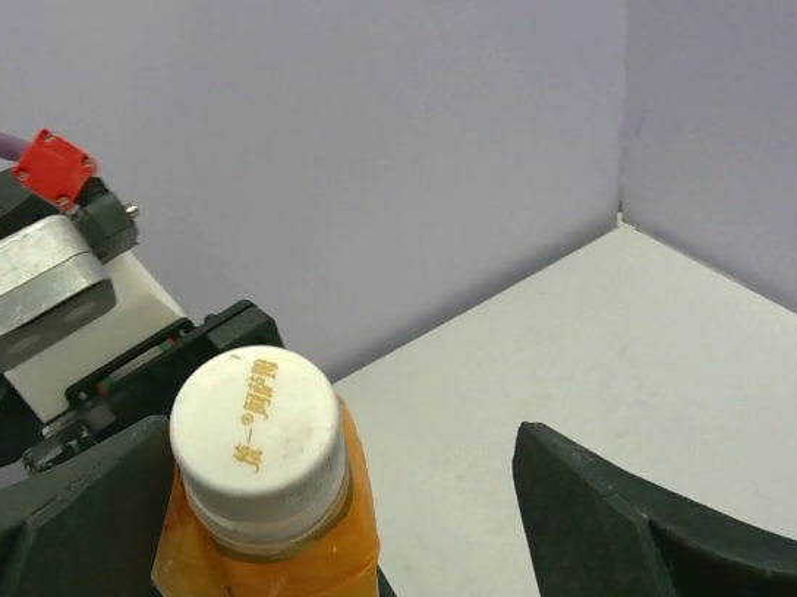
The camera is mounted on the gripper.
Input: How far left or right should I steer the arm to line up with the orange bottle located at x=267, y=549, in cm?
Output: left by 1.4 centimetres
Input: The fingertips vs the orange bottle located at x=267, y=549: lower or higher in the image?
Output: higher
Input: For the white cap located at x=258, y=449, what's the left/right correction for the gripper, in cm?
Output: left by 1.3 centimetres
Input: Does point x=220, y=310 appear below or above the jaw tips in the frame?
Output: above
